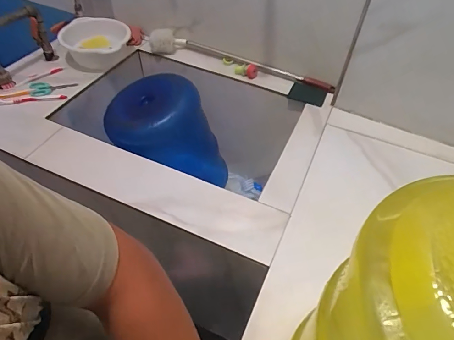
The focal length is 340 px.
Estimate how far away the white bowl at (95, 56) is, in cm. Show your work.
Endpoints: (57, 37), (130, 37)
True span ≈ 22.9 cm
Span in pixels = 130 − 57 = 73 px
Distance from the camera = focal length × true span / span in pixels = 340 × 22.9 / 73 = 106.7 cm
